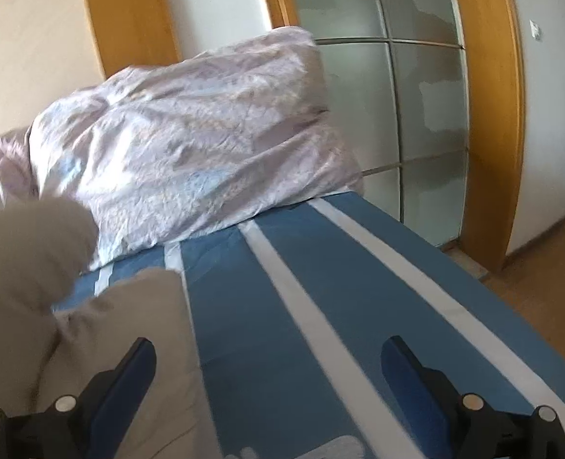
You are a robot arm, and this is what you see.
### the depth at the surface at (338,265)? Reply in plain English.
The camera sees the surface at (338,265) at a depth of 35.8 cm.

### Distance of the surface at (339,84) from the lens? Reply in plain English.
Relative to the camera, the surface at (339,84) sits at a depth of 92.5 cm.

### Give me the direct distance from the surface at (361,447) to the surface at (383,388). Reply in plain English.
The surface at (361,447) and the surface at (383,388) sit about 5.4 cm from each other.

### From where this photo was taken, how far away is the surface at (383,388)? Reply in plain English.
The distance between the lens and the surface at (383,388) is 20.6 cm.

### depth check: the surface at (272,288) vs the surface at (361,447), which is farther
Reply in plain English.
Of the pair the surface at (272,288) and the surface at (361,447), the one farther out is the surface at (272,288).

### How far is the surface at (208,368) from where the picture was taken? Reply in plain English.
The surface at (208,368) appears at a camera distance of 25.4 cm.

